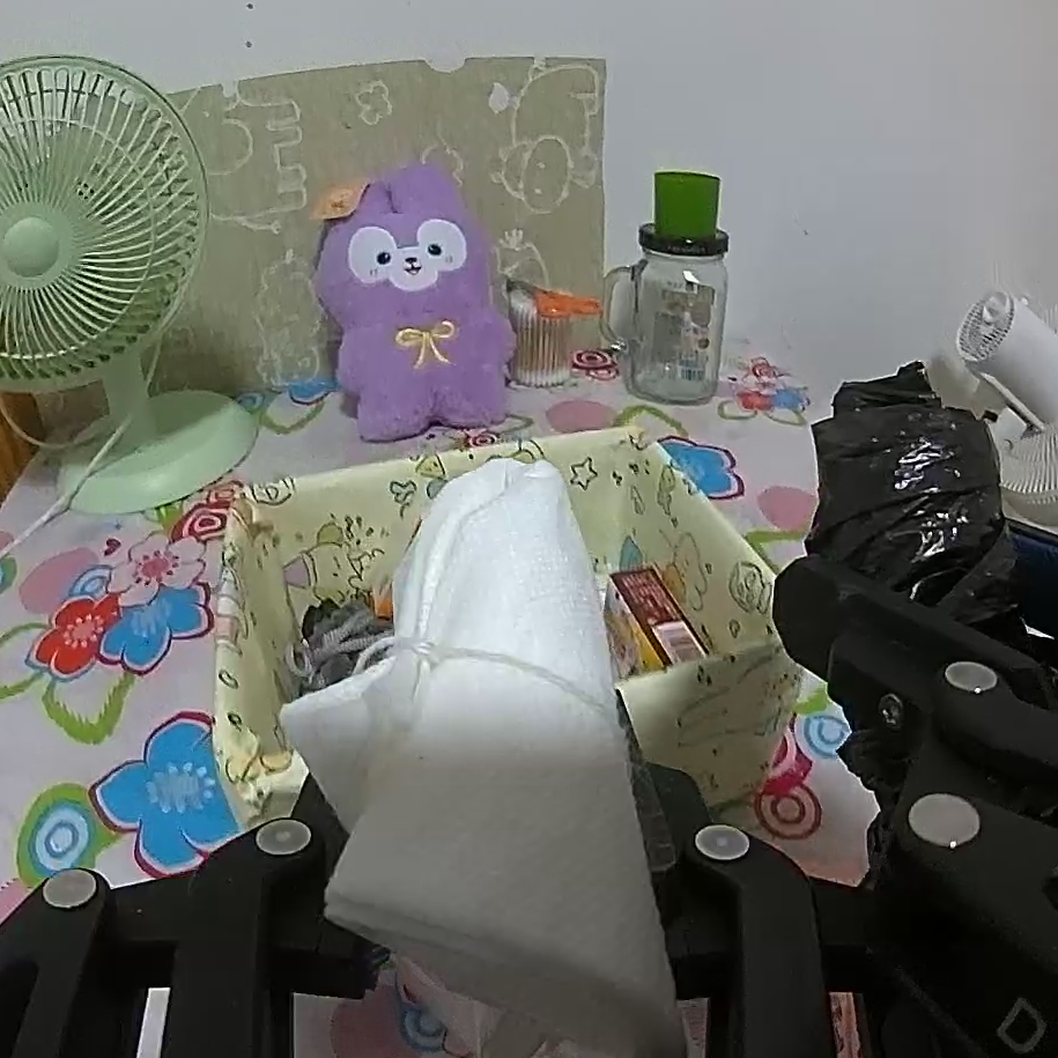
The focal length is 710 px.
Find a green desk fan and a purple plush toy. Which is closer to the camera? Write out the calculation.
Green desk fan: pixel (45, 215), depth ≈ 31.4 cm
Purple plush toy: pixel (405, 273), depth ≈ 50.8 cm
Depths: 31.4 < 50.8
Closer to the camera: green desk fan
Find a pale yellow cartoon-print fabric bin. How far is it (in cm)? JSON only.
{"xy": [309, 539], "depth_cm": 31.6}
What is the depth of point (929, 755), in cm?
6.6
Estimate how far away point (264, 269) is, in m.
0.577
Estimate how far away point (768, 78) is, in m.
0.554
